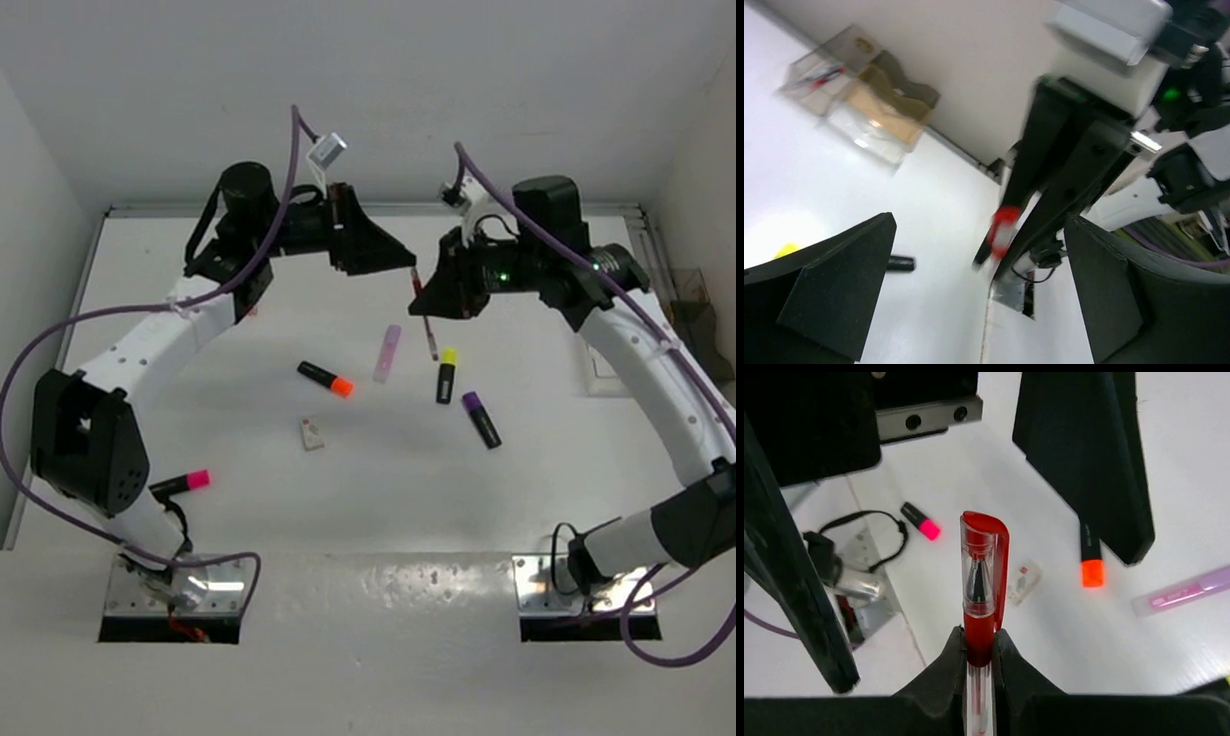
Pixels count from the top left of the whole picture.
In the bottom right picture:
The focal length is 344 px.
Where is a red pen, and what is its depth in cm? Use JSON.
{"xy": [983, 591], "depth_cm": 10.2}
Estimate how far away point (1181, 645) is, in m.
0.381
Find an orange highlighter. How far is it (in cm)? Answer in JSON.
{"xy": [1091, 568], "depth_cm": 43.3}
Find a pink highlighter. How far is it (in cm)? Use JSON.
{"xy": [921, 523], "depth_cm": 58.7}
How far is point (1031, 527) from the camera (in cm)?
50.1
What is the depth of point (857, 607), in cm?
60.7
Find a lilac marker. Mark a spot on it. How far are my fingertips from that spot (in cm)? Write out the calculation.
Where the fingertips would meet: at (981, 635), depth ≈ 14.9 cm
Lilac marker: at (1190, 591), depth ≈ 37.9 cm
Forward = object depth − fingertip depth = 37.9 − 14.9 = 23.0 cm
Right of the fingertips ≈ 22.9 cm
Down from the fingertips ≈ -1.5 cm
Distance = √(forward² + right² + down²) = √(23.0² + 22.9² + (-1.5)²) = 32.5 cm
